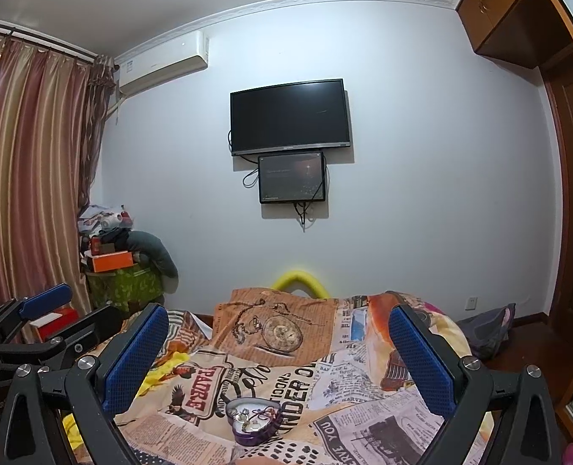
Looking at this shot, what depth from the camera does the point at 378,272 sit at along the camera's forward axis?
5.045 feet

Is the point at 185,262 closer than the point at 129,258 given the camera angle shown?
No

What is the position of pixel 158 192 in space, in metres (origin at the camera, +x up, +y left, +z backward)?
(0.305, 0.953, -1.785)

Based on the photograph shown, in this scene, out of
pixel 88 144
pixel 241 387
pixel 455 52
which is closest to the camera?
pixel 241 387

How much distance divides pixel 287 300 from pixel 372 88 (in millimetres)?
1361

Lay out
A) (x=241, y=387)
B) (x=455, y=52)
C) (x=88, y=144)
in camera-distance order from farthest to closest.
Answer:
(x=88, y=144), (x=455, y=52), (x=241, y=387)

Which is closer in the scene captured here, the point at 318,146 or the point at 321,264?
the point at 318,146

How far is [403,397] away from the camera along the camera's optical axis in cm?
39.9

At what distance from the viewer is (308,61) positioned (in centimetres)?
146.4

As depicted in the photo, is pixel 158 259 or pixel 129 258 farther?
pixel 158 259

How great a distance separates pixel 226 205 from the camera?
5.539 feet

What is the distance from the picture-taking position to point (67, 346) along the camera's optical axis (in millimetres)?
96

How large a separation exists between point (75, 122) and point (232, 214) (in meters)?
1.583

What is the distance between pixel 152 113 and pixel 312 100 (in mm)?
1270

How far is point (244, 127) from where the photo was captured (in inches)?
60.13

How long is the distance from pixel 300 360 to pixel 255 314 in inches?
8.30

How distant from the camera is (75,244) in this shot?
1.439 meters

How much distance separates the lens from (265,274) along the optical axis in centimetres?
168.5

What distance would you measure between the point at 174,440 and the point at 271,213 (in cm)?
141.4

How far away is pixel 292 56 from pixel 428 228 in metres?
1.427

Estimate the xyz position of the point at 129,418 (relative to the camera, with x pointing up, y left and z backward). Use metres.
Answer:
(-0.362, 0.300, -0.340)

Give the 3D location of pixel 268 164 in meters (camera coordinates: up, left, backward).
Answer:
(0.405, 0.108, -1.524)

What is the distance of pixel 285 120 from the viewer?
1.475m
